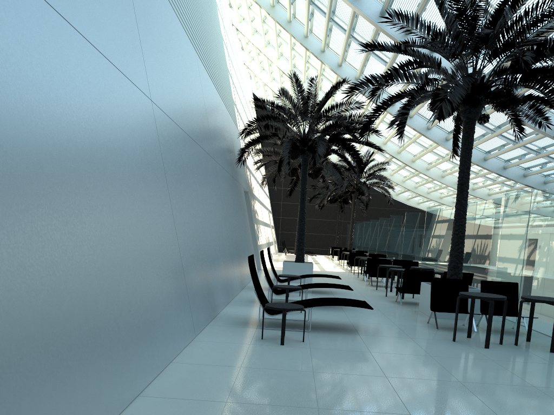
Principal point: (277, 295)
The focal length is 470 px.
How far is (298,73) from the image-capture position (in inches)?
1044

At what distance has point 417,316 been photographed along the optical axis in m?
9.80

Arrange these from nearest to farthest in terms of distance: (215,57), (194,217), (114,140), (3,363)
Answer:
1. (3,363)
2. (114,140)
3. (194,217)
4. (215,57)

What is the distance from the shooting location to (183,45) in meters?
9.47

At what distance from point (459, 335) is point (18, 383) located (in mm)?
7058

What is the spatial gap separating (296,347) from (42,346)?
13.1ft

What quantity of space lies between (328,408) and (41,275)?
101 inches

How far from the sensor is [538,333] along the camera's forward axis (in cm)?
865

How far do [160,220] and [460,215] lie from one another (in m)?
6.68

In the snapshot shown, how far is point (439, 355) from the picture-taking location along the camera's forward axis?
21.2ft

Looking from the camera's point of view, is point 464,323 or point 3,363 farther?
point 464,323

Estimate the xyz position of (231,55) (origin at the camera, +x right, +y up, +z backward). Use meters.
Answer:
(-2.12, 11.12, -21.89)

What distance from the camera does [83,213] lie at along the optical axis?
3726mm

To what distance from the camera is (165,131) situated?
22.5 ft

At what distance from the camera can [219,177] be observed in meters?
11.7

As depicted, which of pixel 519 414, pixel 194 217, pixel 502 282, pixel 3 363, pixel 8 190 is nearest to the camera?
pixel 3 363

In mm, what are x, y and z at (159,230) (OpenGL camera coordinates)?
(-1432, 792, -5768)

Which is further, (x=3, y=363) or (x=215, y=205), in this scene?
(x=215, y=205)

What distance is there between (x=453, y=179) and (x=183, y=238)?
23735 mm

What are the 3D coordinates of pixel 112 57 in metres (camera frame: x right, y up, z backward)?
(-1.75, 2.53, -5.01)

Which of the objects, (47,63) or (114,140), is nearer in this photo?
(47,63)

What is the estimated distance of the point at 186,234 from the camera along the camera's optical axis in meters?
7.14

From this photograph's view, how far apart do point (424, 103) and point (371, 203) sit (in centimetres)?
2124
